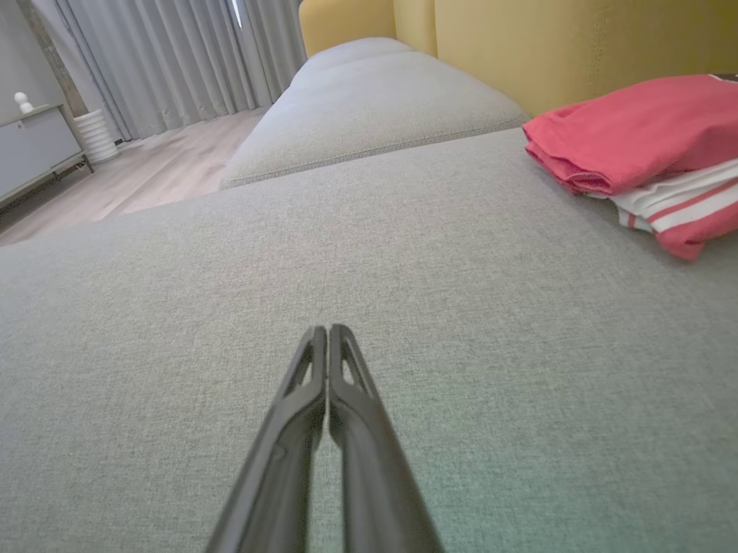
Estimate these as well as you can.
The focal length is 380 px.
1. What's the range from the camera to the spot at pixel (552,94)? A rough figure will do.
63 centimeters
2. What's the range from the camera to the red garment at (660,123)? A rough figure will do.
26 centimeters
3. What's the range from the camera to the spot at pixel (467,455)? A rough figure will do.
15 centimeters
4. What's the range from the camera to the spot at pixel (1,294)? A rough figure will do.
31 centimeters
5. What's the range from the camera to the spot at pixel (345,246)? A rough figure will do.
27 centimeters
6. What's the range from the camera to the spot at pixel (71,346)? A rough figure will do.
23 centimeters
